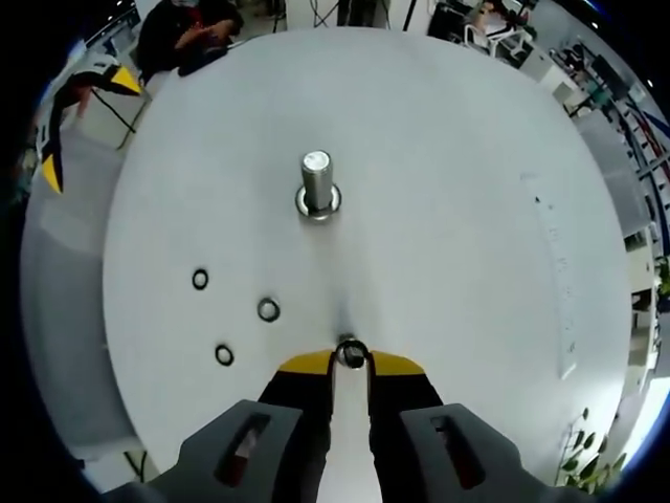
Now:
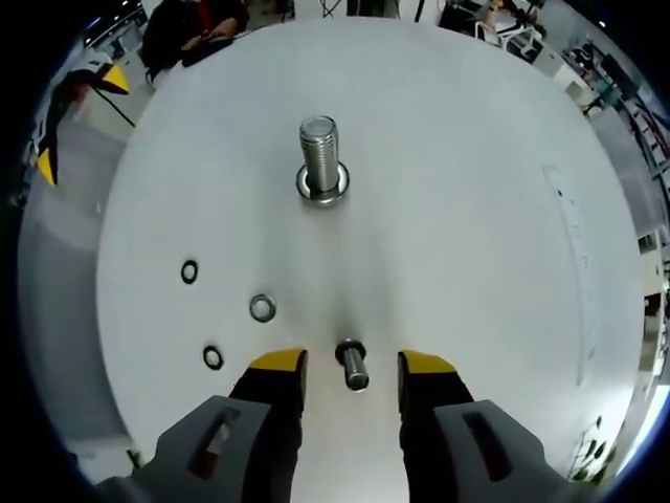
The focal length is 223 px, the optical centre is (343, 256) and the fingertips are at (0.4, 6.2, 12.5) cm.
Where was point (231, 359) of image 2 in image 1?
[240, 355]
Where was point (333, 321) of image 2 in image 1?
[331, 320]
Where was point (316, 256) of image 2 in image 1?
[314, 265]
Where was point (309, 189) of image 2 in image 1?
[307, 207]
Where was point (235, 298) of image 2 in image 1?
[243, 301]
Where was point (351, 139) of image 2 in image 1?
[341, 152]
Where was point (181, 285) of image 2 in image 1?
[192, 291]
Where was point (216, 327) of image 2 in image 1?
[226, 327]
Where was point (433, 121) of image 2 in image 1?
[418, 135]
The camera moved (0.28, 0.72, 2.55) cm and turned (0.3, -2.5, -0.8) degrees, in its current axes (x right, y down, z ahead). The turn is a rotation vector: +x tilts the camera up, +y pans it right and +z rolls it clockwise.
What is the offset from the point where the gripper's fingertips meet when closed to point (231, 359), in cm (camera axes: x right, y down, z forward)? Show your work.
In image 1: (240, 355)
Lens distortion: too large to triangulate
Depth ≈ 13.4 cm
Right of the camera ≈ -8.1 cm
Down from the camera ≈ 7.5 cm
Offset = (right, down, depth) - fingertips = (-8.1, 7.5, 13.4) - (0.4, 6.2, 12.5) = (-8.5, 1.3, 0.9) cm
Between the fingers? no
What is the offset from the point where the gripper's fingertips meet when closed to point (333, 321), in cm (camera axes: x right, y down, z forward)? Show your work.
In image 1: (331, 320)
Lens distortion: small
Corrected for the turn = (331, 320) rotated by (-0.3, 2.5, 0.8) degrees = (340, 321)
Parallax in x = 340 - 333 = 7 px, too small to triangulate
Depth ≈ 14.2 cm
Right of the camera ≈ -0.6 cm
Down from the camera ≈ 4.3 cm
Offset = (right, down, depth) - fingertips = (-0.6, 4.3, 14.2) - (0.4, 6.2, 12.5) = (-1.0, -1.9, 1.7) cm
Between the fingers? no
